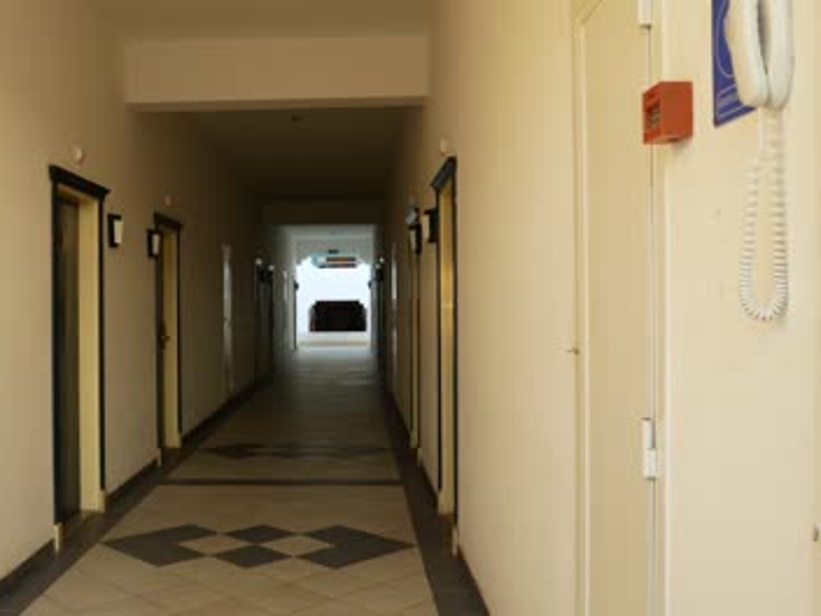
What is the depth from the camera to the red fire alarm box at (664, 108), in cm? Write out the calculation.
Edge pixels: (667, 80), (667, 144)
Actual span parallel to the image plane ~ 10.0 cm
Span in pixels = 144 - 80 = 64 px
Focal length ~ 840 px
Distance = focal length * actual span / span in pixels = 840 * 10.0 / 64 = 131.2 cm
